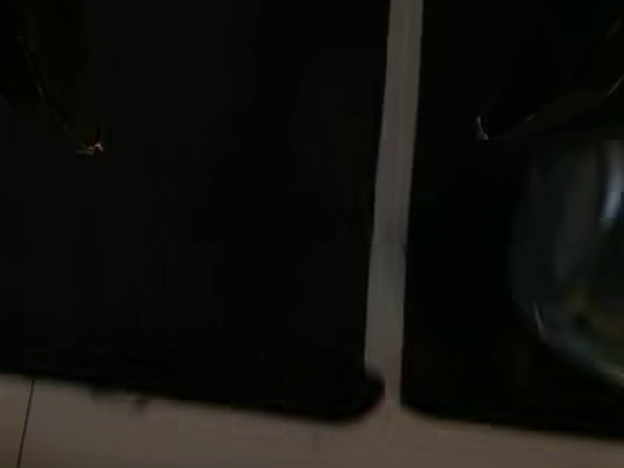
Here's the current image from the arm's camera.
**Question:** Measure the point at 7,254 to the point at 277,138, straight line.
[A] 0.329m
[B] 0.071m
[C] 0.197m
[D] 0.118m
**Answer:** [C]

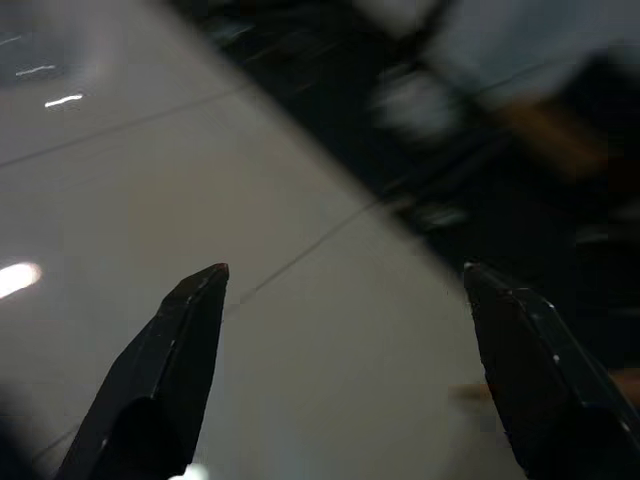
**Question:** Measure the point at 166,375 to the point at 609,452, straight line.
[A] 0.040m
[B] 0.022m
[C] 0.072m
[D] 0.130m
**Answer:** [C]

